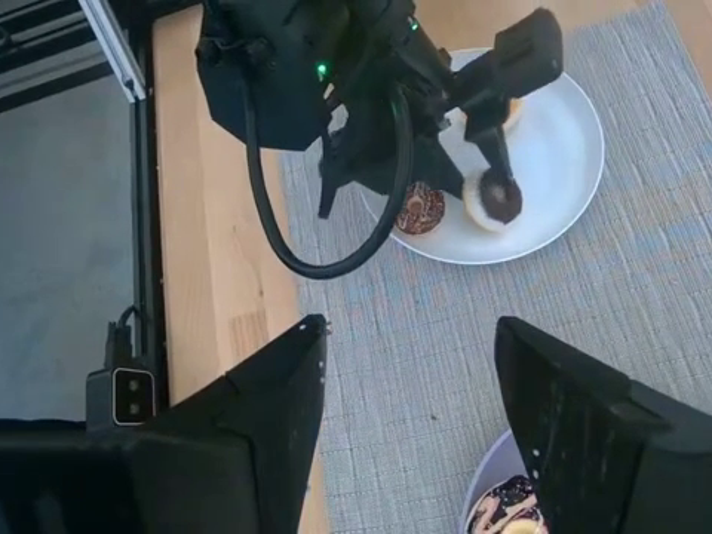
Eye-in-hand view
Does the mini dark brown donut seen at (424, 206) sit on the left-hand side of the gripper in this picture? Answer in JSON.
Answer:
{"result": false}
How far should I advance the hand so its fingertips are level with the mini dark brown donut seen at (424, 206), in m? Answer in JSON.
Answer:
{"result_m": 0.283}
